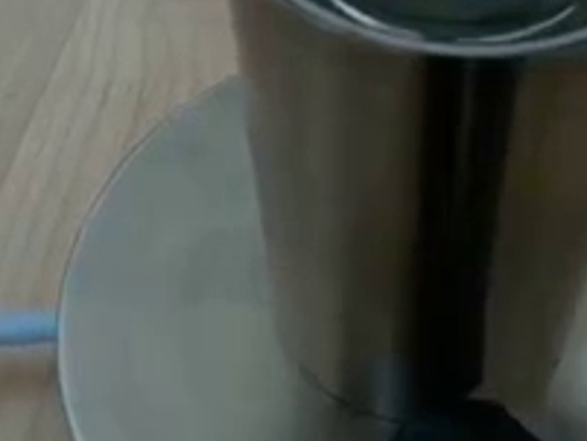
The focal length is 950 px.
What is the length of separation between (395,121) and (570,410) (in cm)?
6.4

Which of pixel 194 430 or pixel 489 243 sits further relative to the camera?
pixel 194 430

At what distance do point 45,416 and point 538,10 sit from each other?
0.095m

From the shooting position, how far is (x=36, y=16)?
0.188 metres

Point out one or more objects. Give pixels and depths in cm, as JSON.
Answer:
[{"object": "brushed-metal socket stand", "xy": [436, 191], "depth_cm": 8.3}]

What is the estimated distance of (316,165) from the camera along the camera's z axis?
88 mm

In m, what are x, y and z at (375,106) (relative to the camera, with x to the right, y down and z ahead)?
(0.007, -0.009, 0.077)

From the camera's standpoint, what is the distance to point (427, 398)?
0.370 ft

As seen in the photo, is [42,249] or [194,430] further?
[42,249]

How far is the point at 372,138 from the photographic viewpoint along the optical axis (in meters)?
0.080

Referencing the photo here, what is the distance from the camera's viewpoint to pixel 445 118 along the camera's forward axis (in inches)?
2.99

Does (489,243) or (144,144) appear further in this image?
(144,144)

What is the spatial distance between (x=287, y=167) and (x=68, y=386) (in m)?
0.055

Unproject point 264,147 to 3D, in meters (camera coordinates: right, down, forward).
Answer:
(-0.003, -0.007, 0.094)

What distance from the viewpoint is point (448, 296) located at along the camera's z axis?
0.096 meters

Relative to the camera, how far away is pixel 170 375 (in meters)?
0.125

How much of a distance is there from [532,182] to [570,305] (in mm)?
29

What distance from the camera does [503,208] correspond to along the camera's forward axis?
0.278ft
